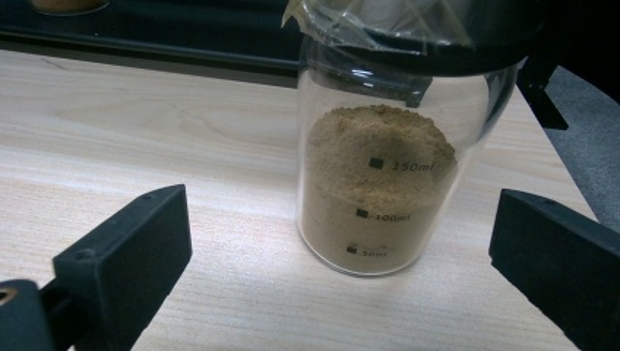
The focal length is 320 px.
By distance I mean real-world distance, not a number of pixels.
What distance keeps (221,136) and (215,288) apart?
0.108 m

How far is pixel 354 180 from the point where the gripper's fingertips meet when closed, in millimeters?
9

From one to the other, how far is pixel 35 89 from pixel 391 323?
0.296 m

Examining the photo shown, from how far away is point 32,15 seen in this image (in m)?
0.294

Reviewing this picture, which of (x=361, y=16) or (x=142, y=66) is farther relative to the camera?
(x=142, y=66)

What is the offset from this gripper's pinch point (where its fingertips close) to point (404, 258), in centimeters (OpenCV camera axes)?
(3.4, 3.1, 3.2)

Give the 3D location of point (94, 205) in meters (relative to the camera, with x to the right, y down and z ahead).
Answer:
(-0.115, 0.016, 0.169)

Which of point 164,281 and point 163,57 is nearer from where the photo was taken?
point 164,281

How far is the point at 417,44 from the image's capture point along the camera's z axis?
0.273ft

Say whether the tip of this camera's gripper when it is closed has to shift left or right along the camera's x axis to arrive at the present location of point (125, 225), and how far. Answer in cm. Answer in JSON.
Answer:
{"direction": "left", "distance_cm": 4.7}

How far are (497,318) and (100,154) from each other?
0.234m

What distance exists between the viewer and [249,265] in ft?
0.493

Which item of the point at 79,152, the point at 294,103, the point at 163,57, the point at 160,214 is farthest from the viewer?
the point at 163,57

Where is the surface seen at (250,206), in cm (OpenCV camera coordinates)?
(-3.2, 1.7, 17.5)

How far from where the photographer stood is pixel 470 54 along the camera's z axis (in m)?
0.084

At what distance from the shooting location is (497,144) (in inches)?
9.02

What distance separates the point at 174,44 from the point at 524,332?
301mm

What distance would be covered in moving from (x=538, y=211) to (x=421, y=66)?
4.7cm

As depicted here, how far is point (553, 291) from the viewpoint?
0.244 feet

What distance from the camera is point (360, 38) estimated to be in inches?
3.38

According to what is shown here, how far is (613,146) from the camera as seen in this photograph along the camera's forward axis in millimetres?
1425

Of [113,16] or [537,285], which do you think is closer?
[537,285]

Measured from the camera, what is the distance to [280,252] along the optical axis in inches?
6.16

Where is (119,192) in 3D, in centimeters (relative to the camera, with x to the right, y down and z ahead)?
(-10.6, 1.0, 17.6)

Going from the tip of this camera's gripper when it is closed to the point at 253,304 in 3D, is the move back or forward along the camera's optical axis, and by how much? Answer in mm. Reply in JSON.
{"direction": "forward", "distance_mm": 25}

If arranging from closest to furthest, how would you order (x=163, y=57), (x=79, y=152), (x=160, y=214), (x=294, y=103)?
(x=160, y=214), (x=79, y=152), (x=294, y=103), (x=163, y=57)

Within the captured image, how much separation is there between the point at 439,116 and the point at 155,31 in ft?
0.920
